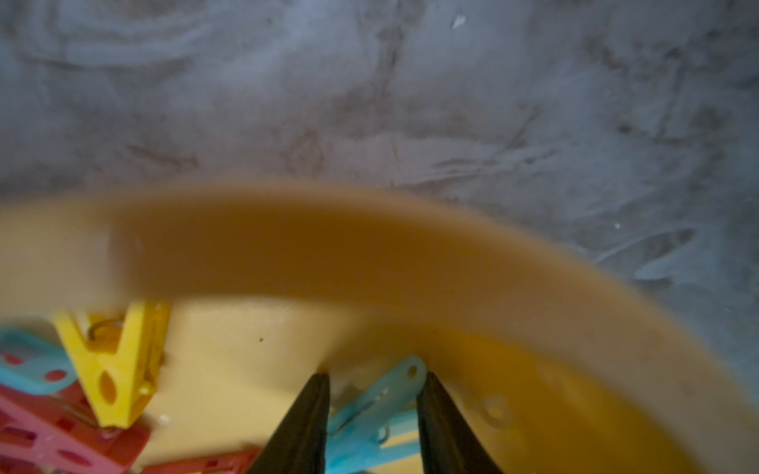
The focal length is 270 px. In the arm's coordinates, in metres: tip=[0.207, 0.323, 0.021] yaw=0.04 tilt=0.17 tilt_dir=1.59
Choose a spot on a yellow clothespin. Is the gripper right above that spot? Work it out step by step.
Yellow clothespin: at (117, 356)
Spot straight below the gripper: (376, 387)
Gap right in the image ≈ -0.075 m
Gap up in the image ≈ 0.022 m
Image right, in the arm's axes = (cos(yaw), sin(yaw)) = (cos(0.04), sin(0.04)) = (0.999, 0.040)
Image up, in the arm's axes = (-sin(yaw), cos(yaw)) = (-0.040, 0.999)
Move = gap right × image right + gap up × image up = -0.075 × (0.999, 0.040) + 0.022 × (-0.040, 0.999) = (-0.076, 0.019) m
Target = tip + move = (0.207, 0.323) + (-0.076, 0.019) = (0.131, 0.342) m
Length of the move = √((-0.076)² + 0.019²) = 0.078 m
Lined up (within 0.02 m)? 0.078 ≥ 0.02, so no
